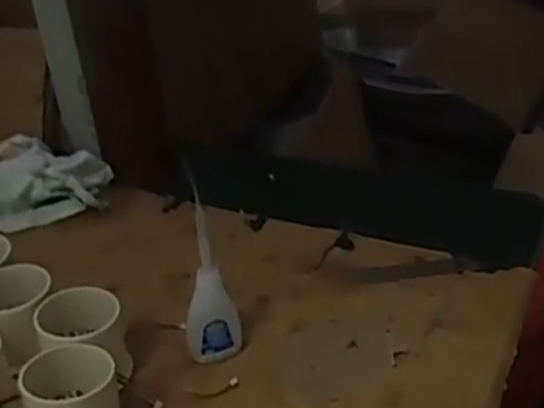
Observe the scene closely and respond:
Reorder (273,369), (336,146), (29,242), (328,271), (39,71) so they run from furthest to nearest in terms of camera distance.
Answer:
(336,146), (39,71), (29,242), (328,271), (273,369)

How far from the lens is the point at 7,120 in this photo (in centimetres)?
69.9

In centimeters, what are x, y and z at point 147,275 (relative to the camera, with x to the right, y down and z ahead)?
(-9.6, 5.5, 58.4)

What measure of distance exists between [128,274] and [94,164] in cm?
12.7

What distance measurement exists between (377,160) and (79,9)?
650 mm

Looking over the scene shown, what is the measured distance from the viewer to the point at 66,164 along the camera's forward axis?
665 mm

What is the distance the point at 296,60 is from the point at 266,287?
57.1cm

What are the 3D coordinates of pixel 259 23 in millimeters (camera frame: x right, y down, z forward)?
(-17, -241, 1003)

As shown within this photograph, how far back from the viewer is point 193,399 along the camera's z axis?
457 mm

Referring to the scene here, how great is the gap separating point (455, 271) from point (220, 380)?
0.196 meters

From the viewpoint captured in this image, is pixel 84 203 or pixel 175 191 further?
pixel 175 191

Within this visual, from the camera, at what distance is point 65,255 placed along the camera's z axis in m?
0.614

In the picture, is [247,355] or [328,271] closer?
[247,355]

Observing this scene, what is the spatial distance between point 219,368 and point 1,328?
0.137 m

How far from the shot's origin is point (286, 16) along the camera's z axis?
0.983 metres

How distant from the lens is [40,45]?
681 millimetres

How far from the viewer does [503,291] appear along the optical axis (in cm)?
52.0

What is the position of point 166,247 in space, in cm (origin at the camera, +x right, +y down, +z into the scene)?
(-8.5, 3.5, 60.6)

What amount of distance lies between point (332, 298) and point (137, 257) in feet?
0.547

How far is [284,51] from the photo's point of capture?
1037 mm

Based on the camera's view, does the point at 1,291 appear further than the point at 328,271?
No

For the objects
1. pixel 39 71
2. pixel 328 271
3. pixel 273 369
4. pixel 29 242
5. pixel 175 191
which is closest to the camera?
pixel 273 369

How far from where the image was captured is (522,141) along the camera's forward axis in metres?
1.255
